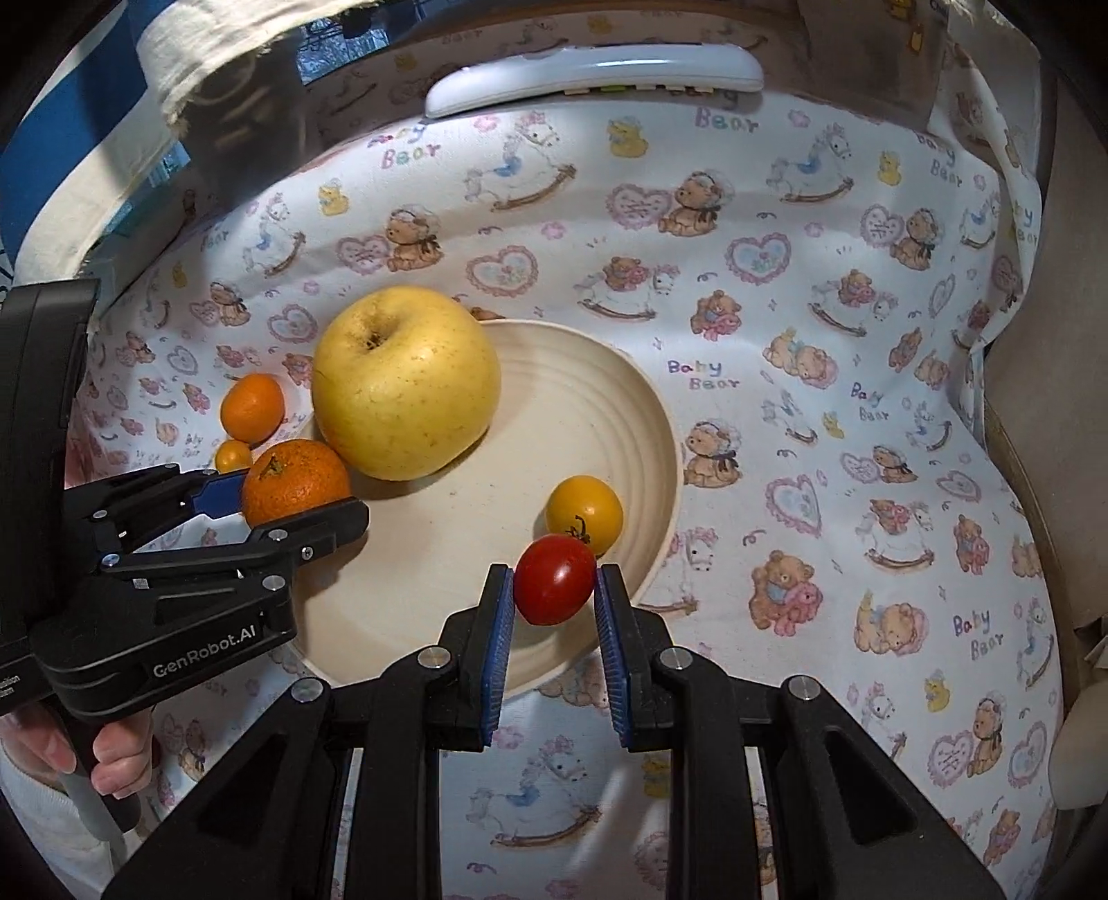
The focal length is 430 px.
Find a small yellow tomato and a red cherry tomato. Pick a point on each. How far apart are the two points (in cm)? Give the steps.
Small yellow tomato: pixel (582, 507), depth ~ 14.9 cm
Red cherry tomato: pixel (555, 570), depth ~ 11.4 cm
Gap in the image plane ~ 1.7 cm
Depth gap = 14.9 - 11.4 = 3.5 cm
Distance = sqrt(gap in the image plane**2 + depth gap**2) = sqrt(1.7**2 + 3.5**2) = 3.9 cm
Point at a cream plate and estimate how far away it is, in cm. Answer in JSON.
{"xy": [579, 408], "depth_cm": 20.5}
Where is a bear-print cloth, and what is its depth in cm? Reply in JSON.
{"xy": [809, 273], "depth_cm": 17.9}
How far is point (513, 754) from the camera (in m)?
0.127
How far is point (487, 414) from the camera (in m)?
0.178
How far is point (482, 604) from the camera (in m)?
0.095
